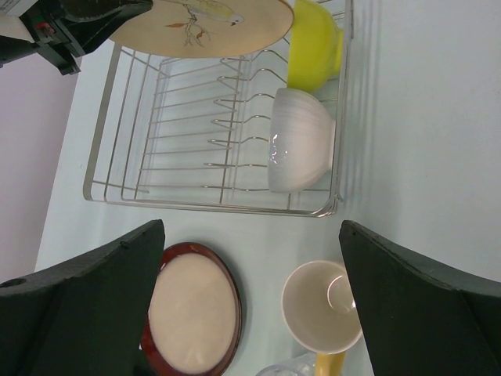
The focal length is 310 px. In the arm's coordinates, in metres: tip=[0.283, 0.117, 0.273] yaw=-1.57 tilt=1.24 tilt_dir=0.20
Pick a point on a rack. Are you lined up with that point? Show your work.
Rack: at (182, 135)
Going straight down, the gripper lands at: (359, 250)
Gap right in the image ~ -0.282 m
Gap up in the image ~ 0.213 m
Image right, in the arm's axes = (cos(yaw), sin(yaw)) = (cos(-1.57), sin(-1.57)) = (0.001, -1.000)
Image up, in the arm's axes = (-sin(yaw), cos(yaw)) = (1.000, 0.001)
Move = gap right * image right + gap up * image up = -0.282 * (0.001, -1.000) + 0.213 * (1.000, 0.001) = (0.213, 0.282) m
Goal = tip + move = (0.283, 0.117) + (0.213, 0.282) = (0.496, 0.399) m
Length of the move = sqrt(0.213**2 + 0.282**2) = 0.353 m
Lined up (within 0.02 m)? 0.353 >= 0.02, so no
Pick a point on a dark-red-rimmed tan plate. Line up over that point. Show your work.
Dark-red-rimmed tan plate: at (193, 321)
Going straight down, the gripper lands at: (359, 250)
Gap right in the image ~ -0.243 m
Gap up in the image ~ -0.093 m
Image right, in the arm's axes = (cos(yaw), sin(yaw)) = (cos(-1.57), sin(-1.57)) = (0.001, -1.000)
Image up, in the arm's axes = (-sin(yaw), cos(yaw)) = (1.000, 0.001)
Move = gap right * image right + gap up * image up = -0.243 * (0.001, -1.000) + (-0.093) * (1.000, 0.001) = (-0.093, 0.243) m
Goal = tip + move = (0.283, 0.117) + (-0.093, 0.243) = (0.190, 0.360) m
Length of the move = sqrt((-0.093)**2 + 0.243**2) = 0.260 m
Lined up already (within 0.02 m)? 0.260 >= 0.02, so no
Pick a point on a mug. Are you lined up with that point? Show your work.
Mug: at (318, 309)
Going straight down, the gripper lands at: (359, 250)
Gap right in the image ~ -0.038 m
Gap up in the image ~ -0.062 m
Image right, in the arm's axes = (cos(yaw), sin(yaw)) = (cos(-1.57), sin(-1.57)) = (0.001, -1.000)
Image up, in the arm's axes = (-sin(yaw), cos(yaw)) = (1.000, 0.001)
Move = gap right * image right + gap up * image up = -0.038 * (0.001, -1.000) + (-0.062) * (1.000, 0.001) = (-0.062, 0.038) m
Goal = tip + move = (0.283, 0.117) + (-0.062, 0.038) = (0.221, 0.155) m
Length of the move = sqrt((-0.062)**2 + 0.038**2) = 0.073 m
Lined up (within 0.02 m)? 0.073 >= 0.02, so no
